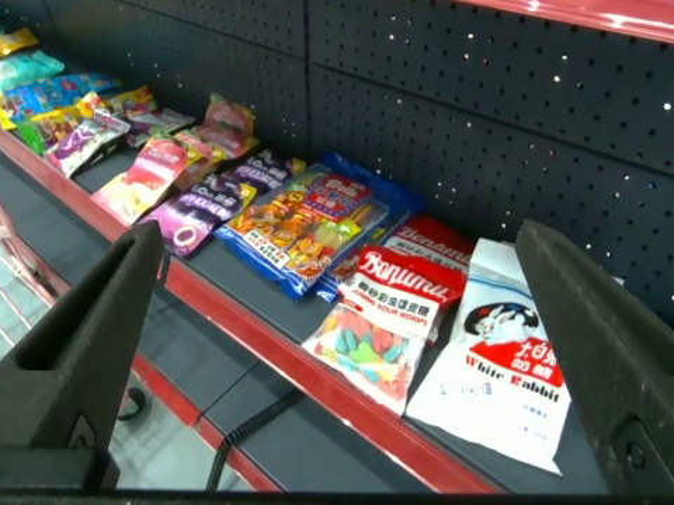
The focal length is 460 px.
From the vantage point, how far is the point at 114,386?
93mm

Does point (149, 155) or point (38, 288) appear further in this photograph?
point (38, 288)

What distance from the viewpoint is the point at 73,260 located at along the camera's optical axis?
3.655 ft

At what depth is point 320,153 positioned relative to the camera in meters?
0.76

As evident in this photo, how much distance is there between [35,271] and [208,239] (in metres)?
0.75

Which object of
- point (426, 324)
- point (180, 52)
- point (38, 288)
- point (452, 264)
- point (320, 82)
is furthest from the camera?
point (38, 288)

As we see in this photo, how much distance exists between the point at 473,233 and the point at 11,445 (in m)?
0.65

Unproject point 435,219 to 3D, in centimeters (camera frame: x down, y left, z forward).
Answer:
(-4.7, -14.3, 68.6)

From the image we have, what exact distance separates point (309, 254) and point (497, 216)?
0.826 feet

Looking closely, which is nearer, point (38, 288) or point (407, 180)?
point (407, 180)

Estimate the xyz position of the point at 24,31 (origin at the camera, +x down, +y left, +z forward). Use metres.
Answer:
(-0.577, 0.813, 1.157)

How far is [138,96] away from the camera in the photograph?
3.052 ft

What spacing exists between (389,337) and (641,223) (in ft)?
0.97

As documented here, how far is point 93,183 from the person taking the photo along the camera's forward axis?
73.7 cm

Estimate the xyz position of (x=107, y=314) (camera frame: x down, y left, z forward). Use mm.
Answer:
(13, 46, 90)

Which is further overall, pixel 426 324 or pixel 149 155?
pixel 149 155

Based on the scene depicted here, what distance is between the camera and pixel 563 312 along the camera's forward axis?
0.11 metres

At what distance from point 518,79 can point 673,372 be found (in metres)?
0.49

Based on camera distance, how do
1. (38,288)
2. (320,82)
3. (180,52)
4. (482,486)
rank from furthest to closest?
(38,288) > (180,52) > (320,82) > (482,486)

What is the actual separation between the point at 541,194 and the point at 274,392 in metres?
0.60

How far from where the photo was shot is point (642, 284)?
55.8 centimetres

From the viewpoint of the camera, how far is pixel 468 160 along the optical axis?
0.60 meters

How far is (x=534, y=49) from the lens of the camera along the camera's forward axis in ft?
1.58
